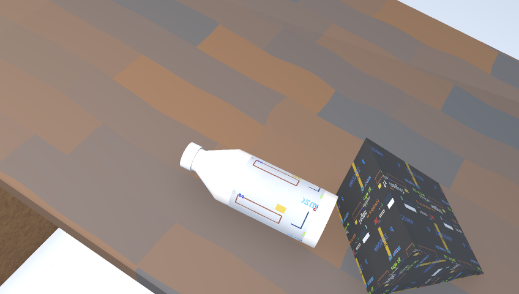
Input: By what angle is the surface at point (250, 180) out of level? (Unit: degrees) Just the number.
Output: 24
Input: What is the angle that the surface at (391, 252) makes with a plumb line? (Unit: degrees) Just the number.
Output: 0
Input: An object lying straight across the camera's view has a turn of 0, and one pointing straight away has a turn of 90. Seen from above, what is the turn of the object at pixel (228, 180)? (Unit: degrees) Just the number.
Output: 25
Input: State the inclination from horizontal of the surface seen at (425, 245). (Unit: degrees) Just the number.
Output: 41
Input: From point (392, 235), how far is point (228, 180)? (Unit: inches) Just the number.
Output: 7
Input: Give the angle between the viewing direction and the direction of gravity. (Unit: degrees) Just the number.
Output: 36
